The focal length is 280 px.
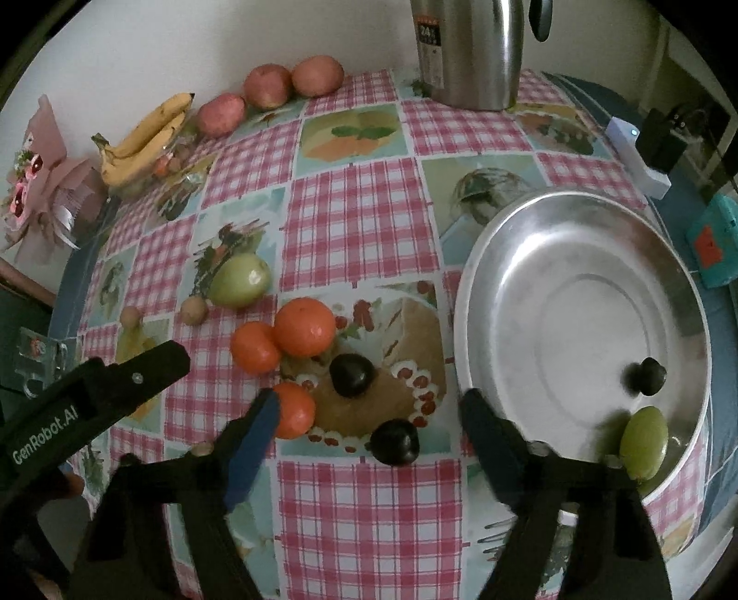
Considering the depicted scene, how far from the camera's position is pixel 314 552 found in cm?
13.8

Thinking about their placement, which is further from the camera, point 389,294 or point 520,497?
point 389,294

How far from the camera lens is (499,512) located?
0.423 ft

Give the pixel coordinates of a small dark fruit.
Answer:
(646,376)

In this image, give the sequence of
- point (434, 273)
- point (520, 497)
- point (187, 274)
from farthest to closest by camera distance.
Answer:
1. point (187, 274)
2. point (434, 273)
3. point (520, 497)

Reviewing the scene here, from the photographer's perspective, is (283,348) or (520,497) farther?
(283,348)

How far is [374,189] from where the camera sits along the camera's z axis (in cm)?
22.2

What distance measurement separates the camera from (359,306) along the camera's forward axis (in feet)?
0.627

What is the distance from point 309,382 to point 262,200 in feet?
0.600

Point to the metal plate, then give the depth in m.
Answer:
(581, 216), 0.160 m

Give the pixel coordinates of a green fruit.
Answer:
(643,441)

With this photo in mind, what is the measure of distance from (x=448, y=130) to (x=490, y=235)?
15.8 centimetres

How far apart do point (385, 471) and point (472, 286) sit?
12.0cm

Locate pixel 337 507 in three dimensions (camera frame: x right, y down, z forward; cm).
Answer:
(-1.9, 12.1, 15.0)

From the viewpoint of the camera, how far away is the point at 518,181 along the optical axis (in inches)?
7.82

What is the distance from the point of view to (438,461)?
0.150m

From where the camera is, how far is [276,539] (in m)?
0.145

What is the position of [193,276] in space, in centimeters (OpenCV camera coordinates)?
(-16.9, -4.0, 23.6)

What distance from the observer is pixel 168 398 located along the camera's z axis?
0.655 feet

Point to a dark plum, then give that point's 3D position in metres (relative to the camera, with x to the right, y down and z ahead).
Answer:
(395, 441), at (0.015, 0.066, 0.140)

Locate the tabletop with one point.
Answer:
[360,221]

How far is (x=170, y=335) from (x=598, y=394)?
1.154 ft
